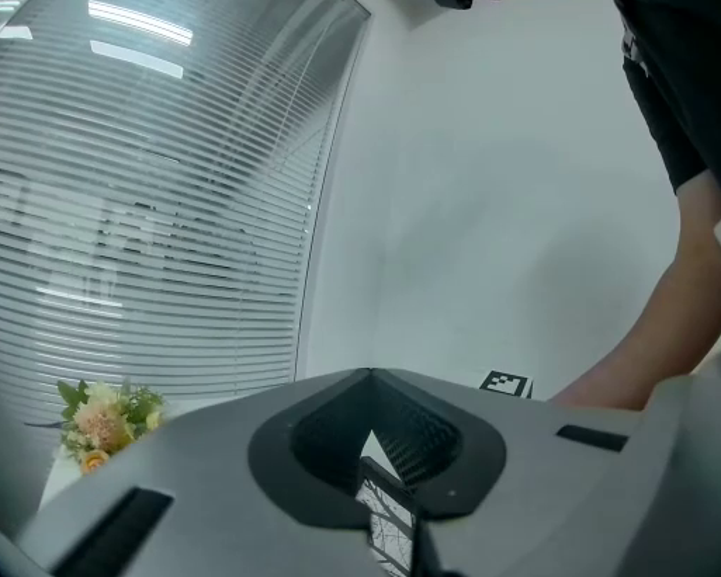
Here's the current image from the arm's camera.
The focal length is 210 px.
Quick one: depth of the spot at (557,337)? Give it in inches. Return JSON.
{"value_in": 16.1}
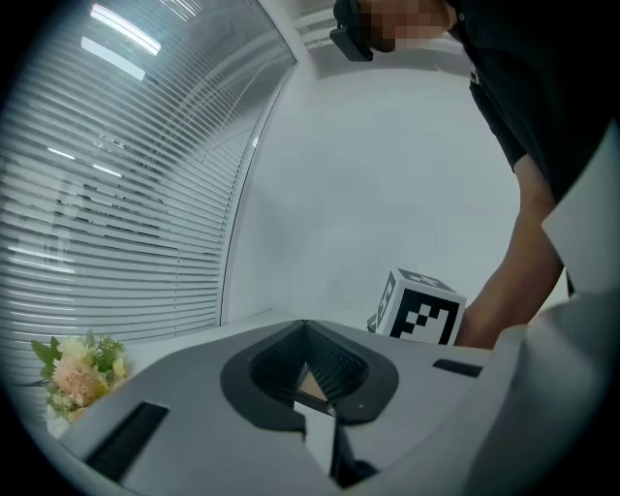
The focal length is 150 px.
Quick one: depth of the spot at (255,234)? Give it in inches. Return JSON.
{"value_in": 24.0}
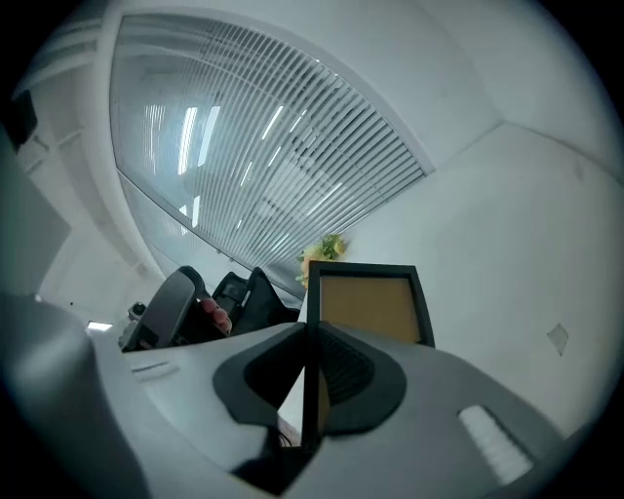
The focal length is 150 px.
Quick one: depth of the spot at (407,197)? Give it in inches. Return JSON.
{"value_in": 15.1}
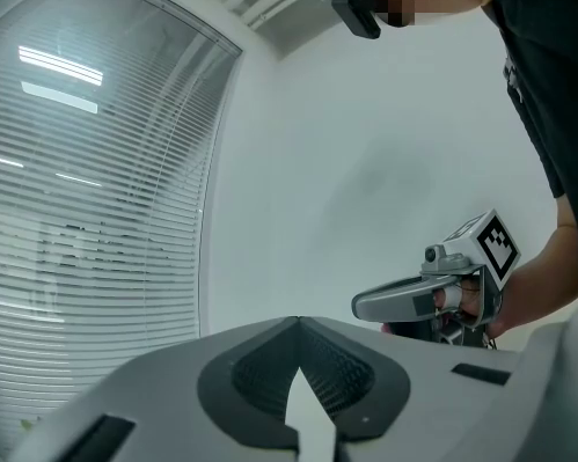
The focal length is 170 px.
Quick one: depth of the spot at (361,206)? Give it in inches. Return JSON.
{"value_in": 22.1}
